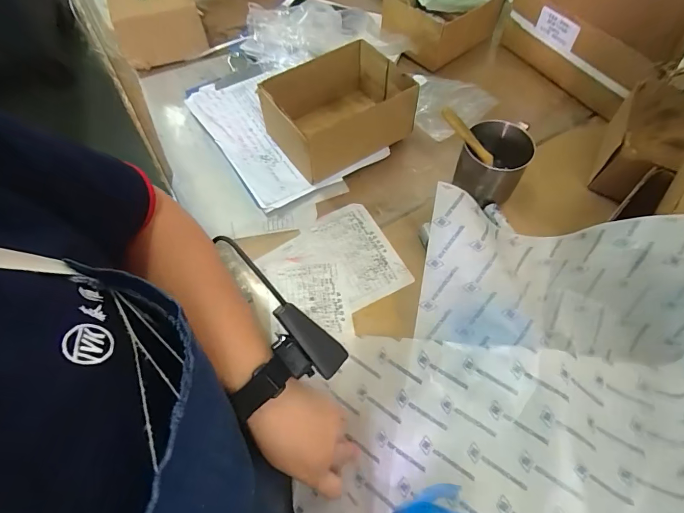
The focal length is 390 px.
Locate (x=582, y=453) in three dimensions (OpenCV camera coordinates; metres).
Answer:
(0.222, 0.182, 0.356)

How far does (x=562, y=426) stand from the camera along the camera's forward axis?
36.5cm

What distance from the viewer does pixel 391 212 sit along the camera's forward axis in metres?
0.56

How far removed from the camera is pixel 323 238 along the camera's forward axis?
0.54 metres

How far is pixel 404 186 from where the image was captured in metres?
0.58

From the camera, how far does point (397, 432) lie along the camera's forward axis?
40.1 cm

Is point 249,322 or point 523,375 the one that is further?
point 523,375

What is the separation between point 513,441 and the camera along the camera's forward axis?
0.37m

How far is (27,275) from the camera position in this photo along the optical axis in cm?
16.9

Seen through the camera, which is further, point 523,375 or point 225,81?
point 225,81

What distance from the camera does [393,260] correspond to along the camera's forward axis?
522mm

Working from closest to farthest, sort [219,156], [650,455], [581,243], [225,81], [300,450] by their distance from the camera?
[300,450]
[650,455]
[581,243]
[219,156]
[225,81]

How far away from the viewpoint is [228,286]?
34.8 centimetres

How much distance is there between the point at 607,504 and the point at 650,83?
546 mm

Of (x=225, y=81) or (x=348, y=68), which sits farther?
(x=225, y=81)

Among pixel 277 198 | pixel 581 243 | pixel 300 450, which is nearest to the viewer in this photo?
pixel 300 450

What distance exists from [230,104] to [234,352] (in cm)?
50.7

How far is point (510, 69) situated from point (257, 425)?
0.75m

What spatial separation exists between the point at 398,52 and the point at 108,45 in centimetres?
57.0

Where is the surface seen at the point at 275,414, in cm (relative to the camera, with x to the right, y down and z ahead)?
(-5.3, 12.8, 31.5)

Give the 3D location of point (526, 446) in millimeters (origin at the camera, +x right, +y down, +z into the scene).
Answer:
(175, 180, 366)

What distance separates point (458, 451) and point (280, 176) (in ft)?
1.40

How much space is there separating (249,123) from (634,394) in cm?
63.3
